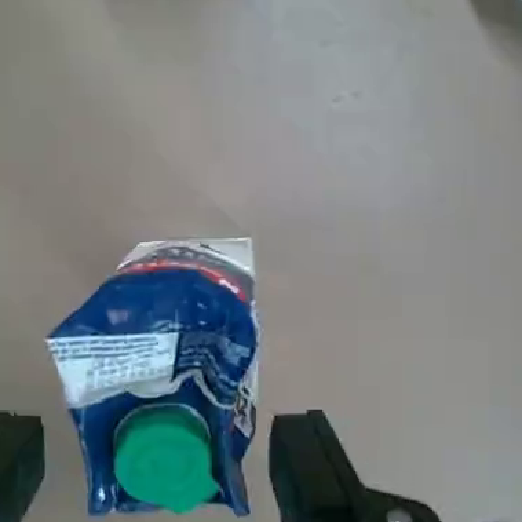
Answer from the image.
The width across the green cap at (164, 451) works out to 3.0 cm.
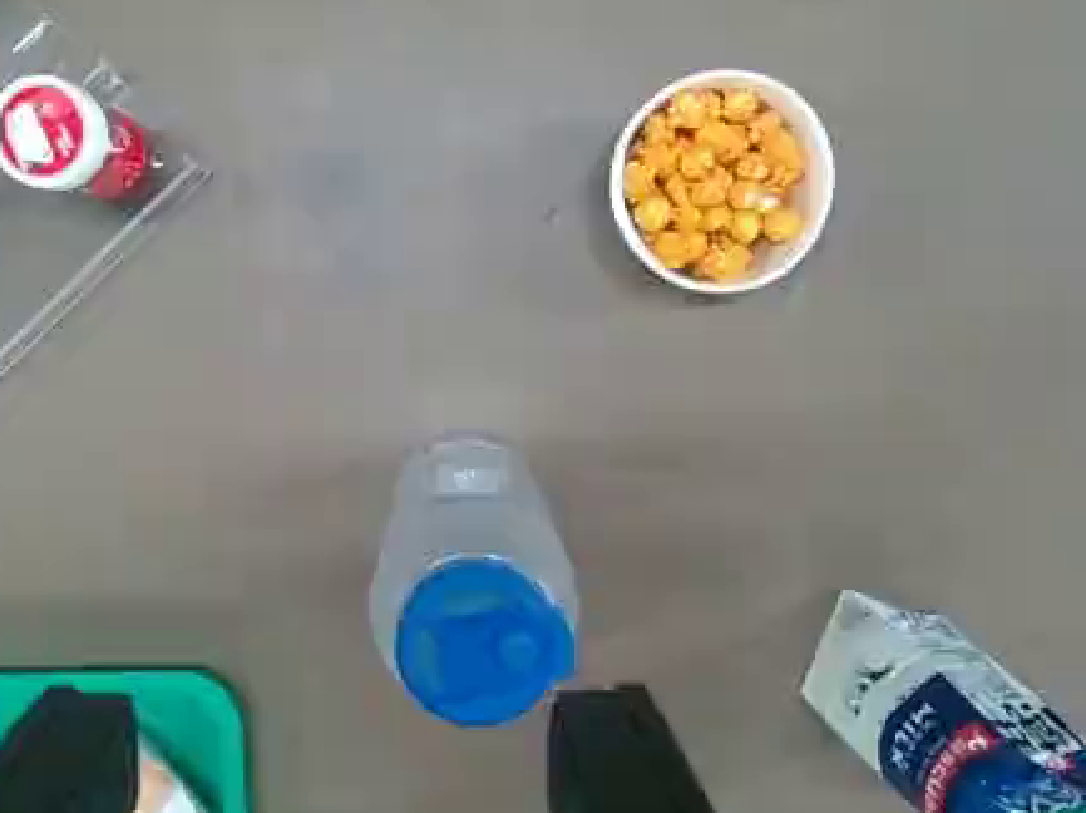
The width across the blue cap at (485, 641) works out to 6.2 cm.
